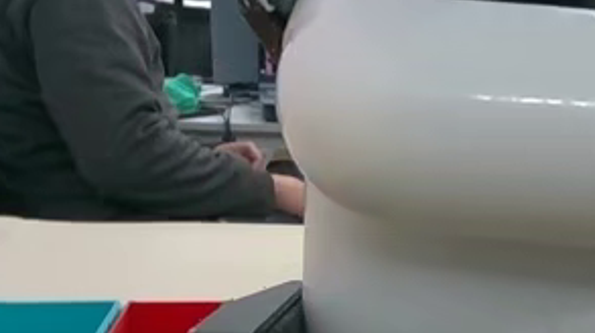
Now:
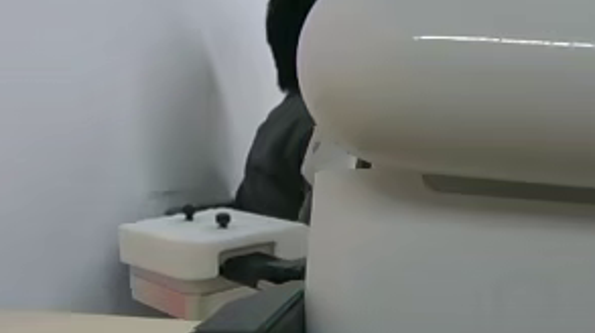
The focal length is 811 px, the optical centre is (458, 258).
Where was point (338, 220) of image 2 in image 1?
moved
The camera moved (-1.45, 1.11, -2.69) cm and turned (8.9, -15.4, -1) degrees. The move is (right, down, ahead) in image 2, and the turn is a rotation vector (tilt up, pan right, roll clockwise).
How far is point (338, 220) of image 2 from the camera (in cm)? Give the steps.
Same point in image 1: it moved, so can't triangulate
Depth ≈ 8.9 cm
